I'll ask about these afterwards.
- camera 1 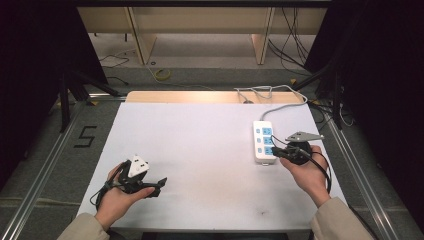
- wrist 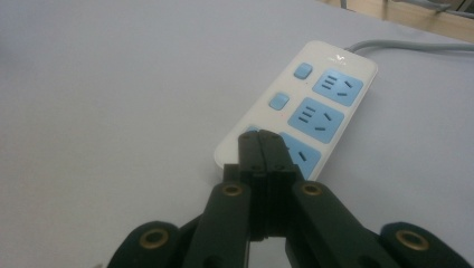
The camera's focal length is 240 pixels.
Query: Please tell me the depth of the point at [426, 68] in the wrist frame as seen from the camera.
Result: About 25.5cm
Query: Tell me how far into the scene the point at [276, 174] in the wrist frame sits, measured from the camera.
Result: About 8.1cm
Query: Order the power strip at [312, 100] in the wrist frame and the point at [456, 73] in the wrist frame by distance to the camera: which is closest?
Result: The power strip at [312, 100] in the wrist frame
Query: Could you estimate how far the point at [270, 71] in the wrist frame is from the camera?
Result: About 26.0cm
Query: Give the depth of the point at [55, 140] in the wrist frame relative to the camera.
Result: About 21.8cm
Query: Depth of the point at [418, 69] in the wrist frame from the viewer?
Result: About 25.5cm
